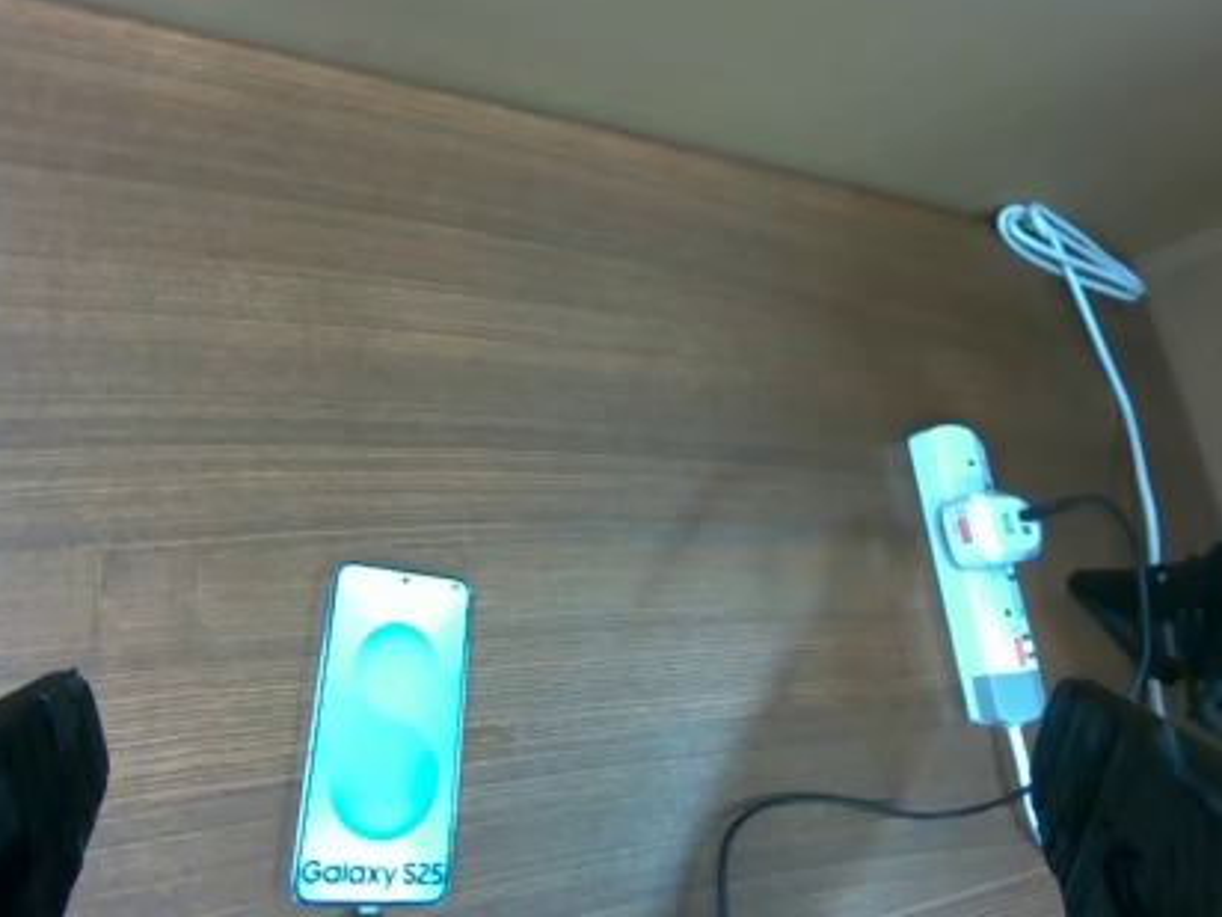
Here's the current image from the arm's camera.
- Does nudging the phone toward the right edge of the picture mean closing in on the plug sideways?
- yes
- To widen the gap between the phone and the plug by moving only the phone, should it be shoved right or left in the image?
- left
